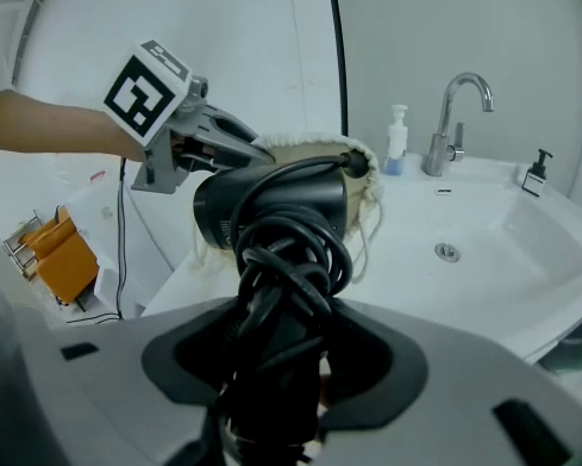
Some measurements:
point (239, 162) distance from lens ... 0.18 m
point (288, 82) distance from lens ... 0.38 m
point (210, 209) distance from lens ... 0.12 m
point (395, 157) distance from lens ... 0.38 m
